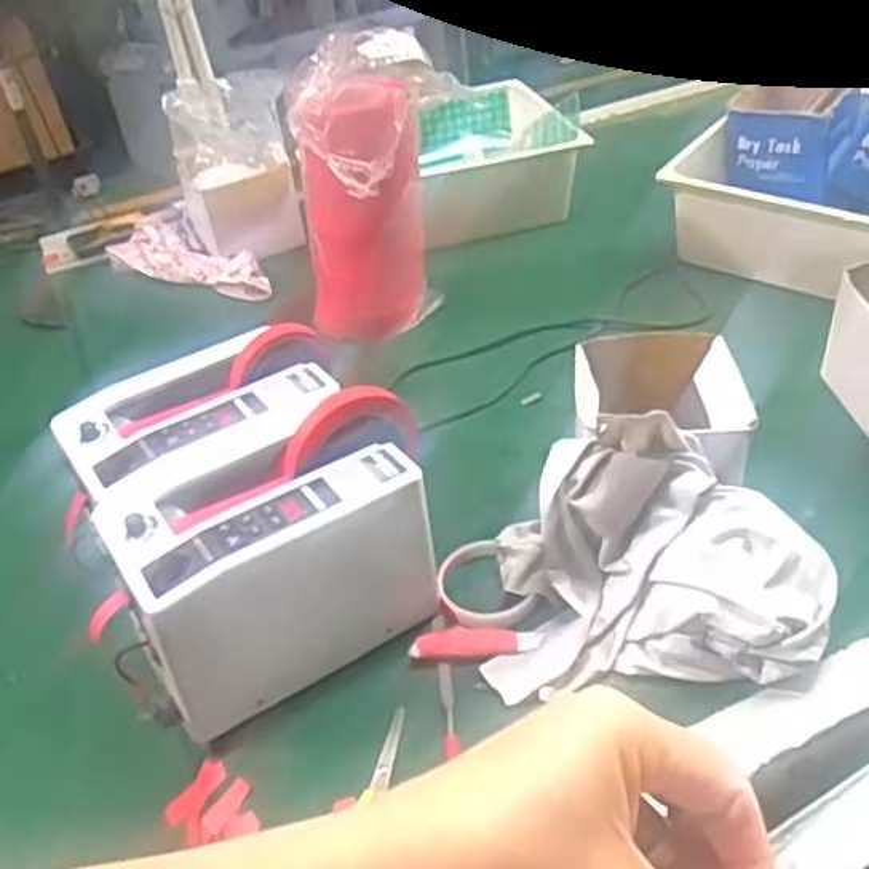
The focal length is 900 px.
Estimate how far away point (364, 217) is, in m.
0.913
